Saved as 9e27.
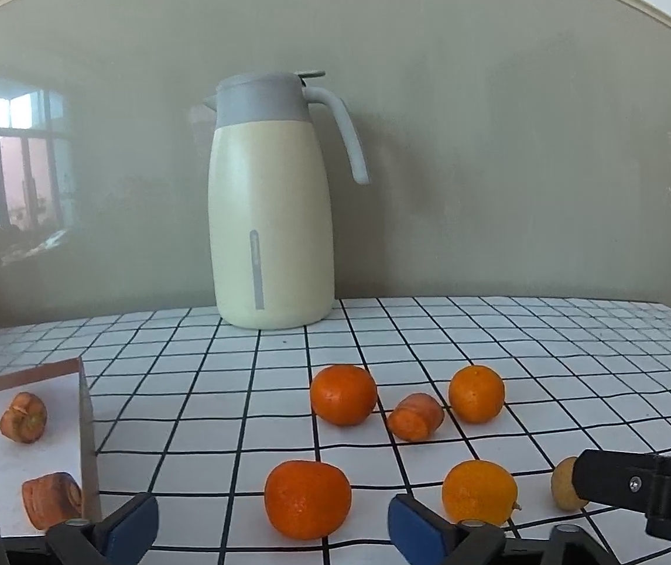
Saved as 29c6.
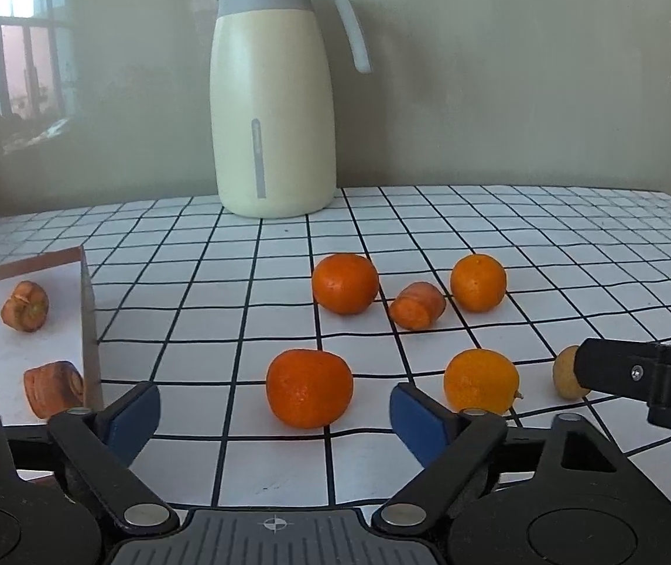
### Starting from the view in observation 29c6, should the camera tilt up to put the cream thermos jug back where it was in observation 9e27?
yes

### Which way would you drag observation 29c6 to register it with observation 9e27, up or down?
down

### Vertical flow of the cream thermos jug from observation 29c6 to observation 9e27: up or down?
down

